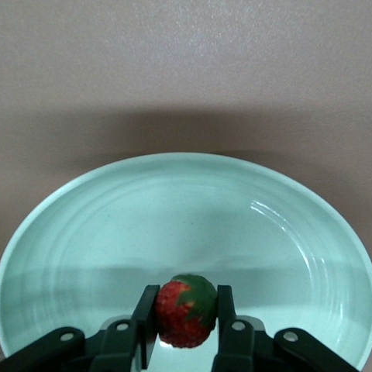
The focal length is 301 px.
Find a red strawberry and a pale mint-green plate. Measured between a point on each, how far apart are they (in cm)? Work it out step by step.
Red strawberry: at (186, 312), depth ≈ 12.8 cm
Pale mint-green plate: at (188, 217), depth ≈ 16.0 cm
Gap in the image plane ≈ 3.7 cm
Depth gap = 16.0 - 12.8 = 3.2 cm
Distance = √(gap in the image plane² + depth gap²) = √(3.7² + 3.2²) = 4.9 cm
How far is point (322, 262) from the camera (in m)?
0.159
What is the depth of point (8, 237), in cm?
16.9
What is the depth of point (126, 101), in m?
0.143
